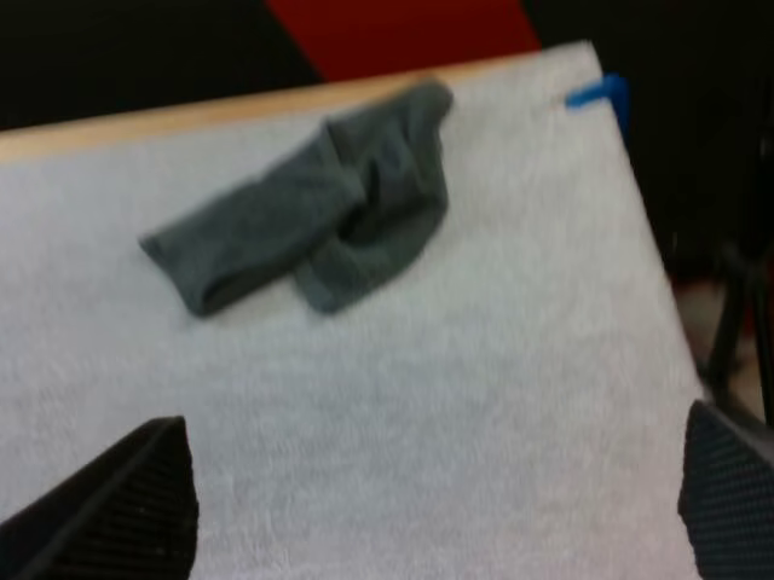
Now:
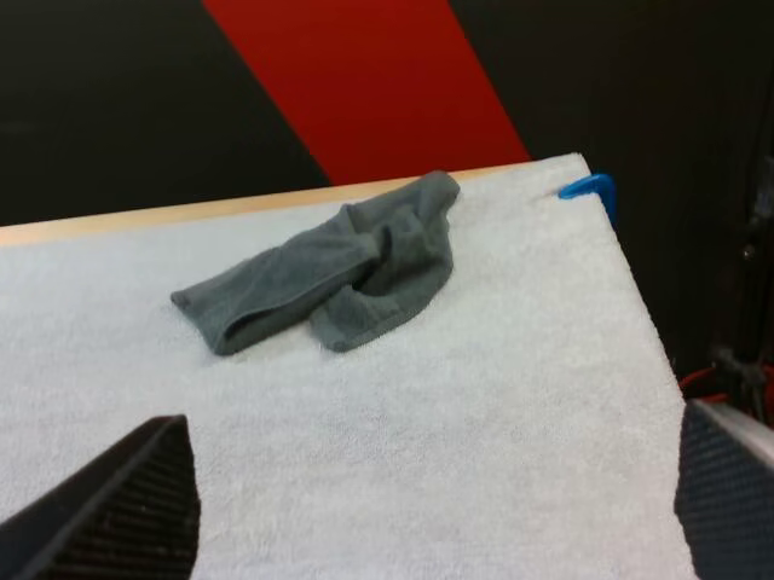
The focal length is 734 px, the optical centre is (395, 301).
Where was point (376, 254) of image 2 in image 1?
[363, 197]
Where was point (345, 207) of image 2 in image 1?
[326, 125]
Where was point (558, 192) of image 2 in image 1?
[565, 99]
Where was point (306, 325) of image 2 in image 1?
[291, 279]
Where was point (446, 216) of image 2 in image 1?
[440, 135]
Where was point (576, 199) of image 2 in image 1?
[585, 110]
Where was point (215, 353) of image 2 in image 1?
[194, 314]
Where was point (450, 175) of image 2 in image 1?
[443, 78]
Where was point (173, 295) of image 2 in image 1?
[142, 239]
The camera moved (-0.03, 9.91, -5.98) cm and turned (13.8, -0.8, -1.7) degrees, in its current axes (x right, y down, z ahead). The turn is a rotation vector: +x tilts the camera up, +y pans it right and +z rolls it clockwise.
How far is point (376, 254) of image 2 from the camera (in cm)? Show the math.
In image 1: (363, 197)
Lens distortion: small
Without the rotation = (363, 197) rotated by (-13.8, 0.8, 1.7) degrees = (374, 374)
Disparity in y = 374 − 254 = 120 px
Pixels from centre = 374 − 301 = 73 px
Depth = (focal length × move down − pixels from centre × move ahead) / disparity = (734 × 9.91 − 73 × (-5.98)) / 120 = (7273.94 − (-436.54)) / 120 = 7710.48 / 120 = 64.3 cm
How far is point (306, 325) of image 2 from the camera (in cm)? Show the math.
In image 1: (291, 279)
Lens distortion: small
Without the rotation = (291, 279) rotated by (-13.8, 0.8, 1.7) degrees = (297, 455)
Disparity in y = 455 − 325 = 130 px
Pixels from centre = 455 − 301 = 154 px
Depth = (focal length × move down − pixels from centre × move ahead) / disparity = (734 × 9.91 − 154 × (-5.98)) / 130 = (7273.94 − (-920.92)) / 130 = 8194.86 / 130 = 63.0 cm
